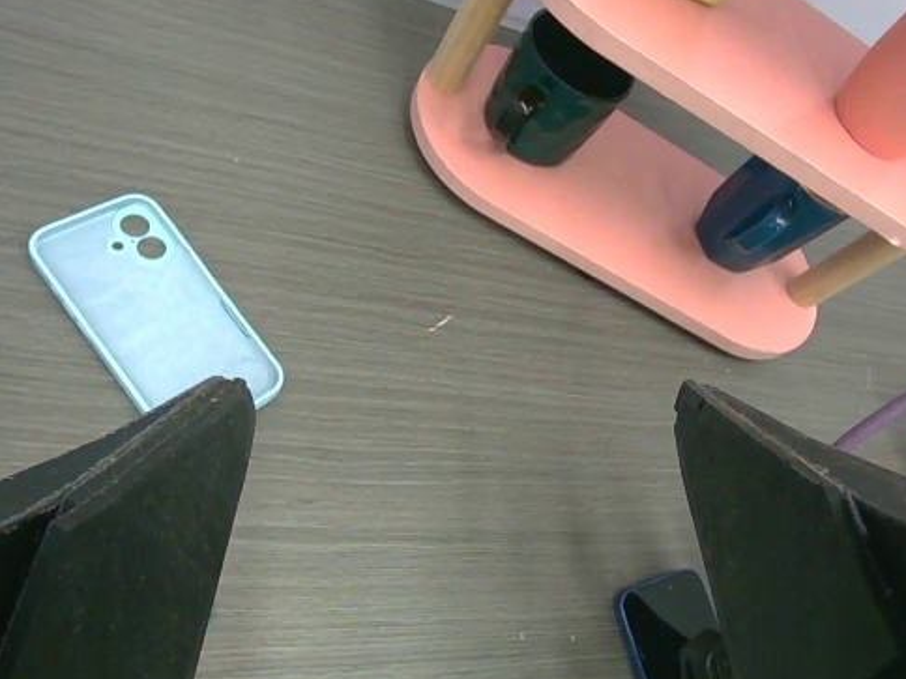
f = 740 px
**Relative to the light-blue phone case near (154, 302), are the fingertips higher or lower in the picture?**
lower

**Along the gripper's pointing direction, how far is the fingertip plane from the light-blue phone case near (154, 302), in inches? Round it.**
8 in

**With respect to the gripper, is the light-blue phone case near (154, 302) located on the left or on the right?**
left

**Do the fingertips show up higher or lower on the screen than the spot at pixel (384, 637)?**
higher

